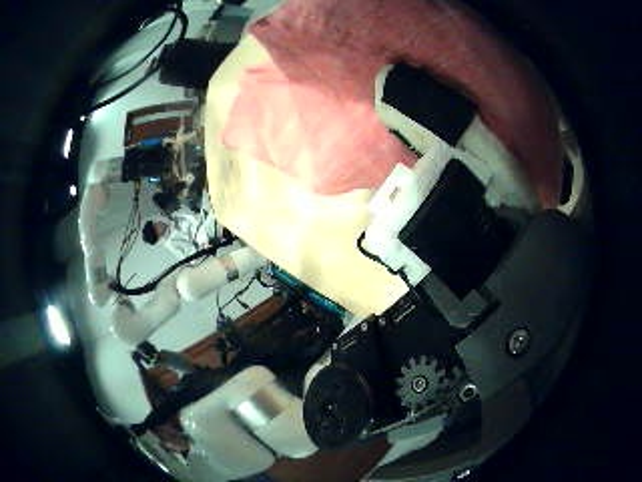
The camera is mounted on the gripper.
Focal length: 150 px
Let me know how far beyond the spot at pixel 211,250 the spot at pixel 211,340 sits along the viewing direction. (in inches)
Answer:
about 25.4 inches
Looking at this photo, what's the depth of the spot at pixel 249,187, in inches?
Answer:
about 15.6 inches
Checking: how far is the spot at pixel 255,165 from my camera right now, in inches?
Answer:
about 13.6 inches
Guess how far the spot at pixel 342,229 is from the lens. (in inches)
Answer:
about 9.8 inches
